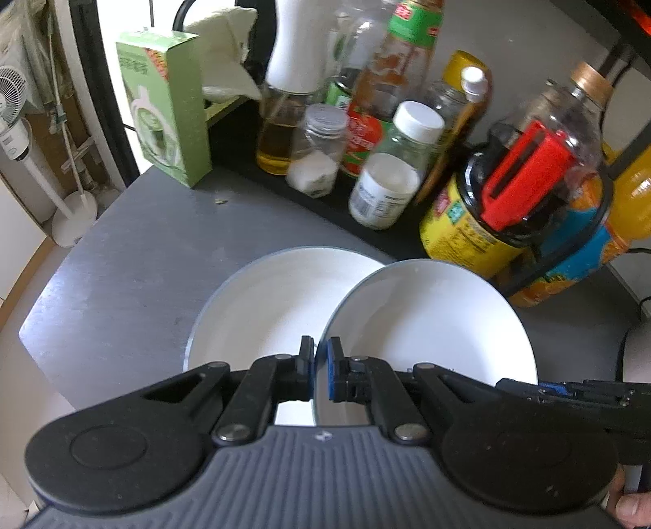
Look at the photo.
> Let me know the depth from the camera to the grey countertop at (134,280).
24 cm.
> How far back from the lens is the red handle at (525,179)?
17 cm.
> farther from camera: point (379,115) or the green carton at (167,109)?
Point (379,115).
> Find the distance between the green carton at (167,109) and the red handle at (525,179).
29 cm.
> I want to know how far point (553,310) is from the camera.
33 cm.
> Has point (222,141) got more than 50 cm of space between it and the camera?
No.
